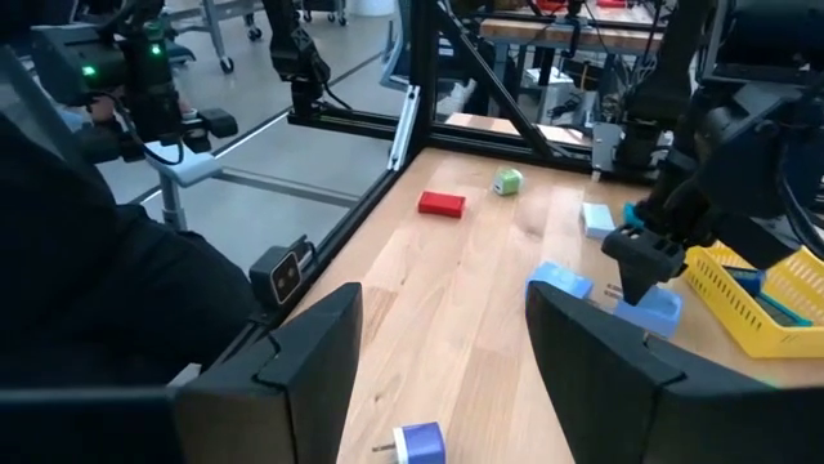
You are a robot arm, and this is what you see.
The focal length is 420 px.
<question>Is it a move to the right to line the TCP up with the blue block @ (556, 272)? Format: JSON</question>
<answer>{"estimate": true}</answer>
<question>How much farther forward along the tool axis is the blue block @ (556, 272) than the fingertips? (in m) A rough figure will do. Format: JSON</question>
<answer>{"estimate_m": 0.31}</answer>
